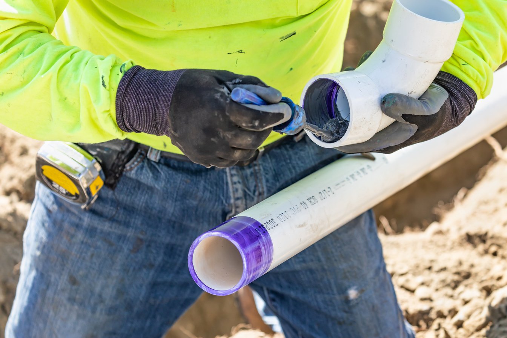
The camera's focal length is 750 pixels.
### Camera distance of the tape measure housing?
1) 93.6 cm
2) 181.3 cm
1

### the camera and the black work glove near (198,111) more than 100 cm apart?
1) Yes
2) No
2

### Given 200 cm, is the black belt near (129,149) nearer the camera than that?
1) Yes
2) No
1

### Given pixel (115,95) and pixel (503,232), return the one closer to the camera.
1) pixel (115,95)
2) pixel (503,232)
1

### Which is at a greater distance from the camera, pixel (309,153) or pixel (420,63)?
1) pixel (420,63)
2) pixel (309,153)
2

